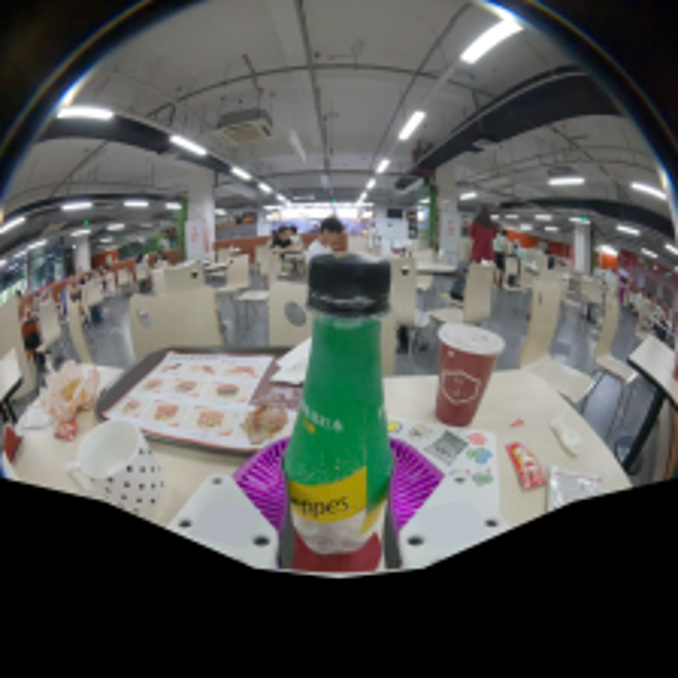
(1) Tell me the distance from the viewpoint to the red paper cup @ (464, 373). (in meters) Format: JSON
Solution: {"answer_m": 0.29}
(2) depth from camera for the yellow label @ (331, 500)
(in meters) Format: JSON
Solution: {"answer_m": 0.09}
(3) Which has more distance from the camera: the spot at (152, 355) or the spot at (225, 222)? Format: JSON
Solution: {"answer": "spot at (225, 222)"}
(4) Measure how far the red paper cup @ (464, 373) and the yellow label @ (331, 500) are from each other. (in meters) Format: JSON
Solution: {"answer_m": 0.25}
(5) Work out how far the spot at (343, 140) is from the camera's viewpoint. (in meters) Format: JSON
Solution: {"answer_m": 4.72}
(6) Is it the case that the spot at (213, 322) lies farther from the camera than the spot at (171, 473)? Format: JSON
Solution: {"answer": true}
(7) Need the closer of the spot at (240, 146) and the spot at (264, 167) to the camera. Format: JSON
Solution: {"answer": "spot at (240, 146)"}
